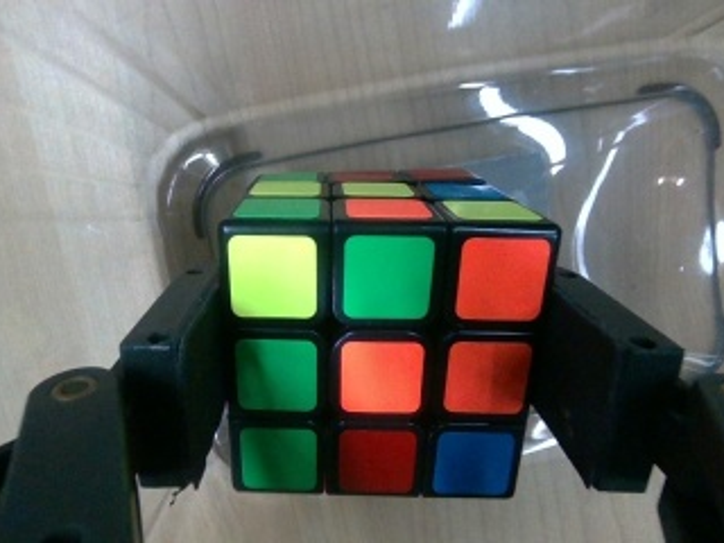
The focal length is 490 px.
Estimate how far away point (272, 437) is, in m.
0.09
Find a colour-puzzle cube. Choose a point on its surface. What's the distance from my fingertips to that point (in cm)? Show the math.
Where the fingertips would meet: at (363, 309), depth ≈ 11.2 cm
Colour-puzzle cube: at (388, 265), depth ≈ 8.4 cm
Forward = object depth - fingertip depth = 8.4 - 11.2 = -2.8 cm
Right of the fingertips ≈ 0.2 cm
Down from the fingertips ≈ -0.9 cm
Distance = √(forward² + right² + down²) = √((-2.8)² + 0.2² + (-0.9)²) = 2.9 cm
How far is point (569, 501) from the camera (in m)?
0.18
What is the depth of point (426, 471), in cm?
9.4
